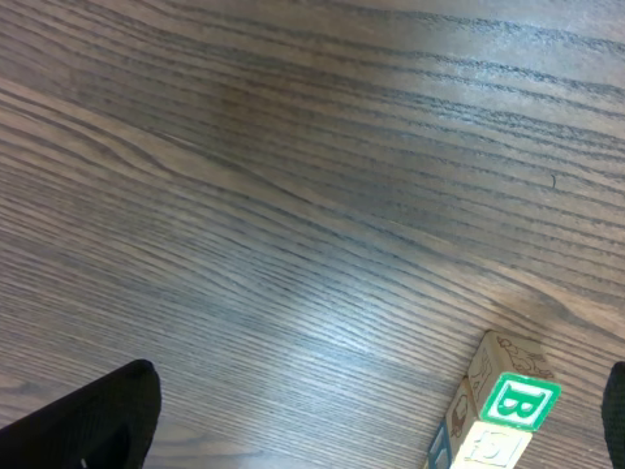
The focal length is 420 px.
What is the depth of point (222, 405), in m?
0.234
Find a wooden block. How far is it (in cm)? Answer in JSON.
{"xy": [508, 373], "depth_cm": 18.4}
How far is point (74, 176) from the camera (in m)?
0.183
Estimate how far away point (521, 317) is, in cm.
20.8
